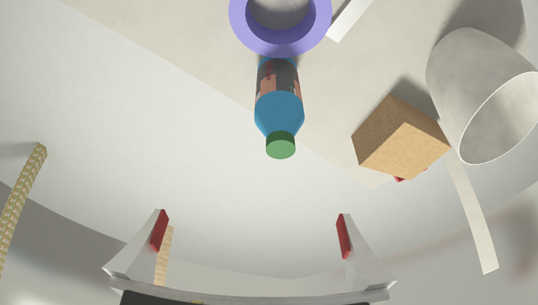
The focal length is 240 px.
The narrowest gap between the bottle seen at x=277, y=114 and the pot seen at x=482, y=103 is 19.9 cm.
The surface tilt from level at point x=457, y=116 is 89°.
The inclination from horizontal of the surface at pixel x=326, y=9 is 0°.
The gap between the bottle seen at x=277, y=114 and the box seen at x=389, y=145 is 15.7 cm.
